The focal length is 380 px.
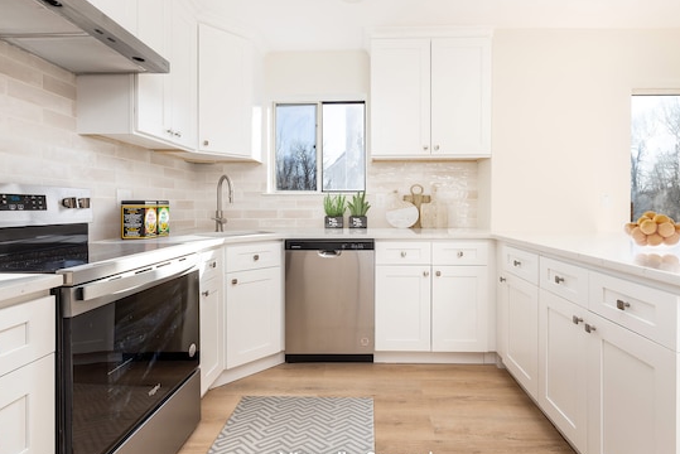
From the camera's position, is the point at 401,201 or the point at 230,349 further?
the point at 401,201

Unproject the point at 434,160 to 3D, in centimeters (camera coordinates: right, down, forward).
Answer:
(78, -55, 311)

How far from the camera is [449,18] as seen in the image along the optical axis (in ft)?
8.66

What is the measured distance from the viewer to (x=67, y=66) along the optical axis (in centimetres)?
179

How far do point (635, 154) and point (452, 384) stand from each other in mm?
2247

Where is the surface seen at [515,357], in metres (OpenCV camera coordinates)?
(1.03, 0.76, 2.23)

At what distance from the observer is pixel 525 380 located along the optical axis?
2.06 m

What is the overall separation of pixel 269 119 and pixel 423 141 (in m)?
1.35

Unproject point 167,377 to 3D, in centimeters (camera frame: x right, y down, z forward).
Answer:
(-71, 62, 165)

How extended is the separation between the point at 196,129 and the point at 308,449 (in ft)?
6.64

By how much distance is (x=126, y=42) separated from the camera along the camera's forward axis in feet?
4.95

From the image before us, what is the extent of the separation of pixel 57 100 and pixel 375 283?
6.54 ft

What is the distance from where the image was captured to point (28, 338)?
99cm

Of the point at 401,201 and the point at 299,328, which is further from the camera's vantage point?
the point at 401,201

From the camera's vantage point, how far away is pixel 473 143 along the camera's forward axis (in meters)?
2.81

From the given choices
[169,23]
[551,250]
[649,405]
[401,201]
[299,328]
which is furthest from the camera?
[401,201]

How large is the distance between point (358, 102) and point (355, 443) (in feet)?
8.32

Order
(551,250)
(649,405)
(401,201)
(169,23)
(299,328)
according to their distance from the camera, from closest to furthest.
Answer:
(649,405)
(551,250)
(169,23)
(299,328)
(401,201)

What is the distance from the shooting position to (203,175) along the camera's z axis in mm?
3246

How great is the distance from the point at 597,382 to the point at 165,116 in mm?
2423

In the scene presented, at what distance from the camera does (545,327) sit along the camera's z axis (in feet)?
5.97

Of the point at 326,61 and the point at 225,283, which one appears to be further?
the point at 326,61

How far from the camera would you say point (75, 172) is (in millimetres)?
1896
